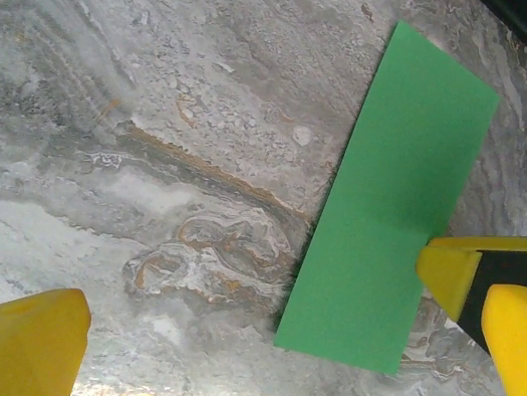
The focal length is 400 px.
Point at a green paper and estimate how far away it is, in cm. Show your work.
Pixel: (428, 111)
Endpoints: (333, 359), (448, 55)
Size in the image = sqrt((448 - 333)^2 + (359 - 55)^2) = 325 px
Actual size: about 20.0 cm
Depth = focal length * actual size / size in the image = 400 * 20.0 / 325 = 24.6 cm
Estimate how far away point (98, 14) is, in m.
0.163
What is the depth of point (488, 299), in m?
0.092
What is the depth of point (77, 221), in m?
0.164
